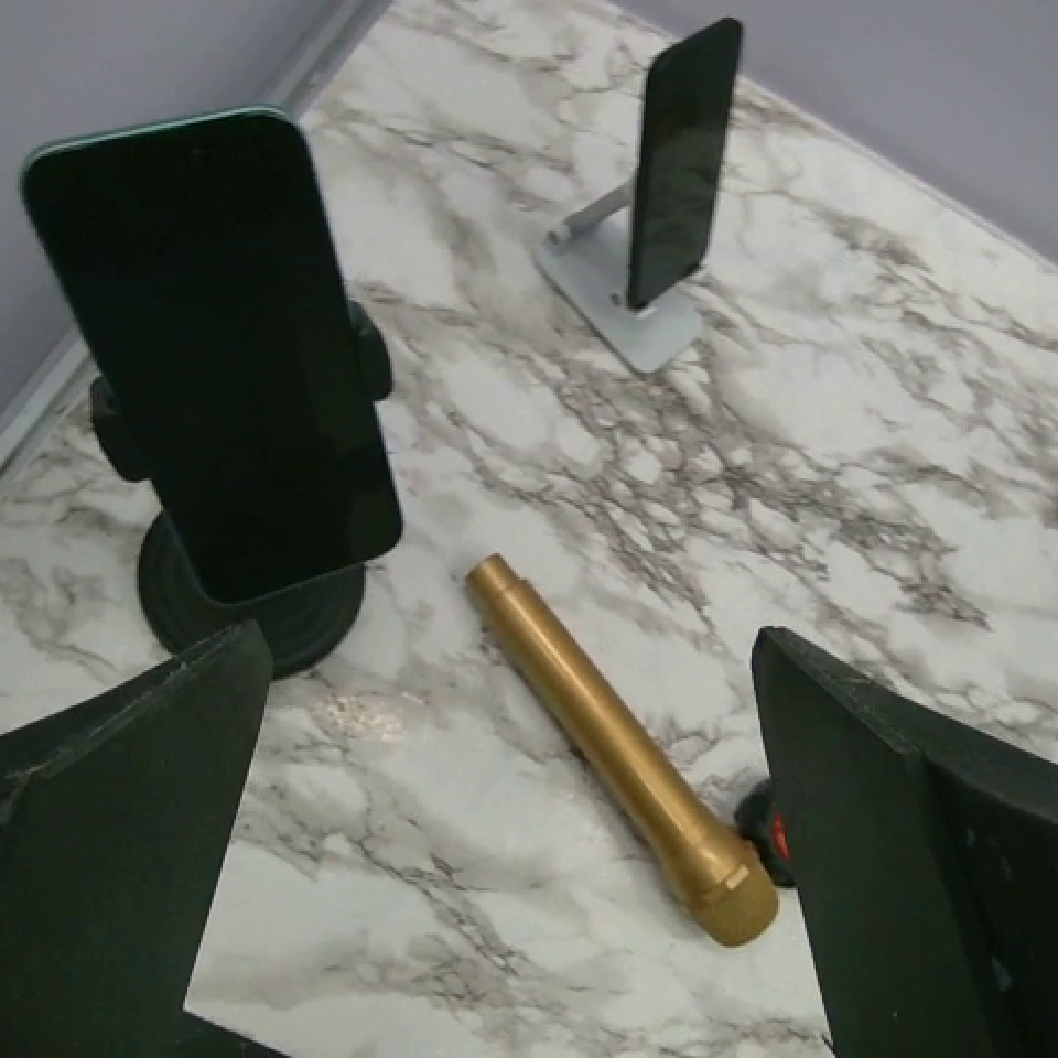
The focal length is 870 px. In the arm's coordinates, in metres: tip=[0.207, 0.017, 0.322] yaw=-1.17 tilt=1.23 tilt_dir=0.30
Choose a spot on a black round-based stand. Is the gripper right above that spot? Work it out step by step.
Black round-based stand: at (307, 618)
Where the gripper would land: (362, 779)
Error right in the picture ≈ -0.033 m
Error up in the picture ≈ 0.077 m
Picture right, in the arm's axes = (cos(yaw), sin(yaw)) = (cos(-1.17), sin(-1.17)) = (0.390, -0.921)
Picture up, in the arm's axes = (-sin(yaw), cos(yaw)) = (0.921, 0.390)
Move = error right × picture right + error up × picture up = -0.033 × (0.390, -0.921) + 0.077 × (0.921, 0.390) = (0.058, 0.060) m
Goal = tip + move = (0.207, 0.017) + (0.058, 0.060) = (0.265, 0.077) m
Distance to move = √(0.058² + 0.060²) = 0.083 m
Lined up (within 0.02 m)? 0.083 ≥ 0.02, so no
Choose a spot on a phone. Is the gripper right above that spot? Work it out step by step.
Phone: at (184, 230)
Where the gripper would land: (362, 779)
Error right in the picture ≈ -0.073 m
Error up in the picture ≈ 0.117 m
Picture right, in the arm's axes = (cos(yaw), sin(yaw)) = (cos(-1.17), sin(-1.17)) = (0.390, -0.921)
Picture up, in the arm's axes = (-sin(yaw), cos(yaw)) = (0.921, 0.390)
Move = error right × picture right + error up × picture up = -0.073 × (0.390, -0.921) + 0.117 × (0.921, 0.390) = (0.079, 0.113) m
Goal = tip + move = (0.207, 0.017) + (0.079, 0.113) = (0.286, 0.130) m
Distance to move = √(0.079² + 0.113²) = 0.138 m
Lined up (within 0.02 m)? 0.138 ≥ 0.02, so no
